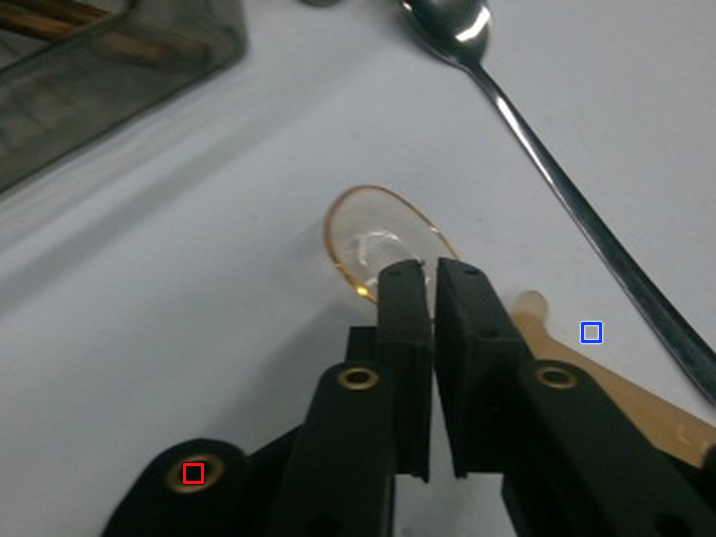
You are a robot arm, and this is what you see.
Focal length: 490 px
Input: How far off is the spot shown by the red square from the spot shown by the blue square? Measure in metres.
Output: 0.108m.
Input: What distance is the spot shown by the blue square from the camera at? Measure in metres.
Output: 0.127m.
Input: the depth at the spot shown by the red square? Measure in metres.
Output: 0.056m.
